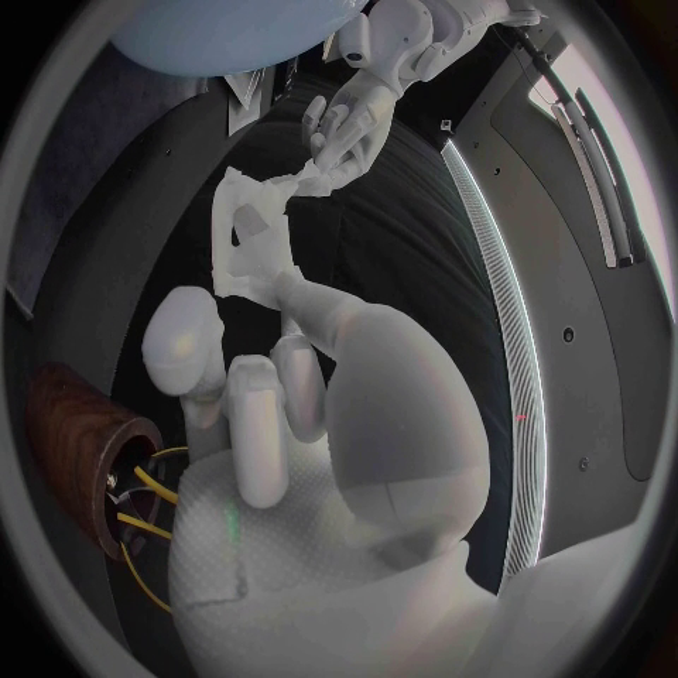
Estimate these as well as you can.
In camera coordinates, the spot at pixel x=293, y=230 has a depth of 63.9 cm.
